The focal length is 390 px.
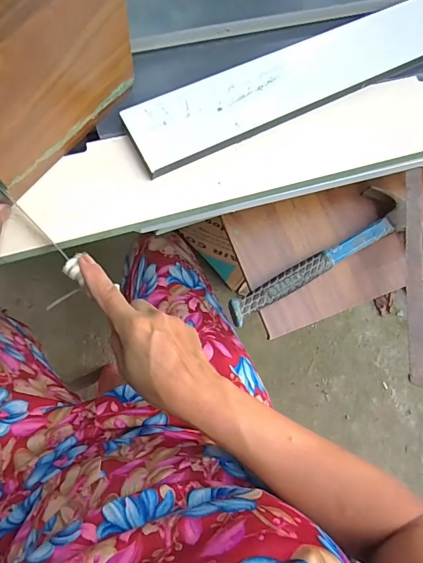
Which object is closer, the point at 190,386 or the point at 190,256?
the point at 190,386

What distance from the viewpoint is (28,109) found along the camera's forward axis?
31.0 centimetres

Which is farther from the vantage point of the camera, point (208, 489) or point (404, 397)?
point (404, 397)

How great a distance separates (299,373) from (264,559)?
0.85 m

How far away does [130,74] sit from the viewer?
39.0 centimetres

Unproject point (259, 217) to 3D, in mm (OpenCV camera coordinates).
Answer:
(61, -79, 493)

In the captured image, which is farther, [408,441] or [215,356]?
[408,441]

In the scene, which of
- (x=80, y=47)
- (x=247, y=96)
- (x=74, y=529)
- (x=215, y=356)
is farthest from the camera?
(x=215, y=356)

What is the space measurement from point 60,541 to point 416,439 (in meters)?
1.07

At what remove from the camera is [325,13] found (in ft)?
1.46

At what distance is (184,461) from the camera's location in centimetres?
33.2

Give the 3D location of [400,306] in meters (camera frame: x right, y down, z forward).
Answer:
(0.536, 0.075, 1.098)

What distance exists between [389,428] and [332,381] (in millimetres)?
217

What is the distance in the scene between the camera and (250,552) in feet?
0.72

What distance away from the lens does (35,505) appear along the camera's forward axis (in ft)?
1.15

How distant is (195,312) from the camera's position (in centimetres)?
49.5

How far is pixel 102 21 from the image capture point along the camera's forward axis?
315mm

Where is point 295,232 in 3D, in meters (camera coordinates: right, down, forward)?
(0.106, -0.061, 0.498)

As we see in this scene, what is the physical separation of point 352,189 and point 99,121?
318 millimetres

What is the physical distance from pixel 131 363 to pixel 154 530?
0.12 meters

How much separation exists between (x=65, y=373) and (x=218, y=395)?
68.7 cm

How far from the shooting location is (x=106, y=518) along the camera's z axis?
0.29 m

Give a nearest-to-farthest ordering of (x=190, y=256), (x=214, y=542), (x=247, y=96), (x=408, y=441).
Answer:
(x=214, y=542) → (x=247, y=96) → (x=190, y=256) → (x=408, y=441)
